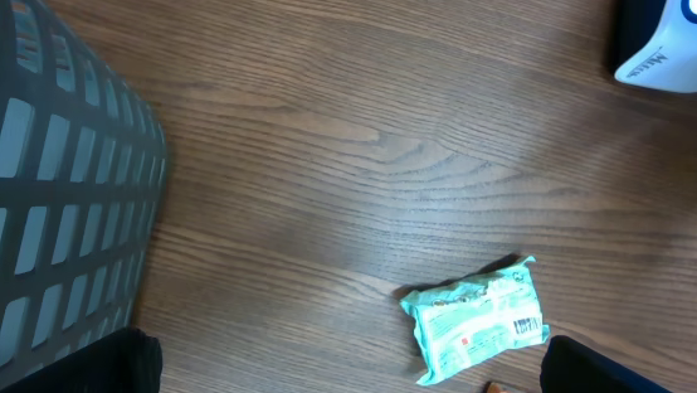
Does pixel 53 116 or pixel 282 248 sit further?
pixel 282 248

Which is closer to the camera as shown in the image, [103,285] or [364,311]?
[103,285]

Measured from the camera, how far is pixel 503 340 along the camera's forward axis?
13.33 inches

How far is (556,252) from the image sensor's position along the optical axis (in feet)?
1.199

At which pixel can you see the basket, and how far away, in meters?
(32, 195), 0.149 meters

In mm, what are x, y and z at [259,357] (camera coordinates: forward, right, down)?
(343, -75, 137)

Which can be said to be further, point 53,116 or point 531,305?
point 531,305

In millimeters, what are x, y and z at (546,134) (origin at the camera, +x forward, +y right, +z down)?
(367, 178, -56)

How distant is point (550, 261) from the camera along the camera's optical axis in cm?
36.5

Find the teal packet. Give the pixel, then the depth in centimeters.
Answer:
[473, 320], 33.1 centimeters

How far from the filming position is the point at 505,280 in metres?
0.332

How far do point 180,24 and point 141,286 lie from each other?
0.221 m

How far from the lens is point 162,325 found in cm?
33.8

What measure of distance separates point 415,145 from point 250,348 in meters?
0.224

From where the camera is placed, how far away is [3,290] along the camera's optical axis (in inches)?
5.62

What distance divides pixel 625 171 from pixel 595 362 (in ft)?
1.197

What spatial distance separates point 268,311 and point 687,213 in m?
0.394

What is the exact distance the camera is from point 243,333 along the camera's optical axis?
1.125 ft

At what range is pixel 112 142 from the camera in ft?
0.672
